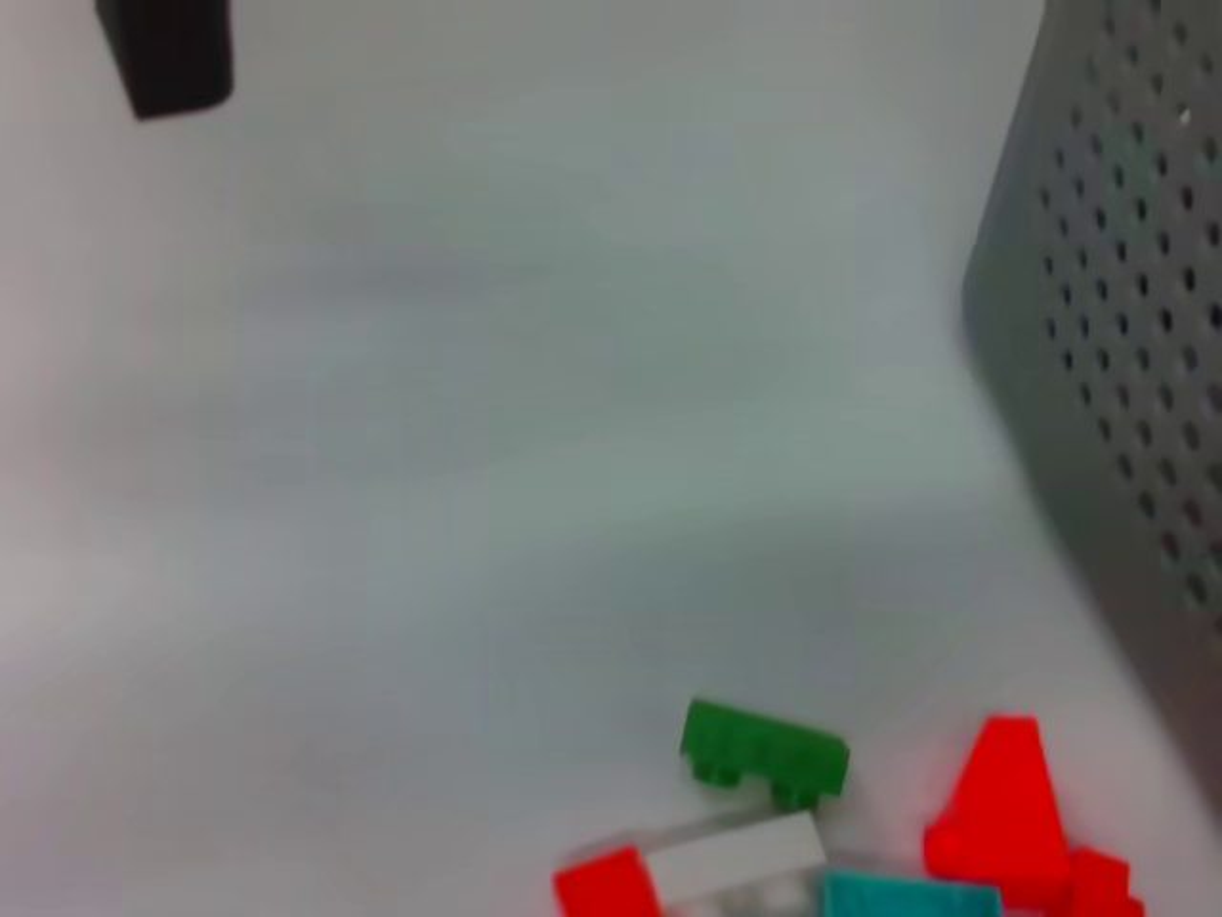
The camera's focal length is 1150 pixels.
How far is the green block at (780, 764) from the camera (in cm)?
21.6
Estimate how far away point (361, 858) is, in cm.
21.9
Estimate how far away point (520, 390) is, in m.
0.298
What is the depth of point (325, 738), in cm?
23.4
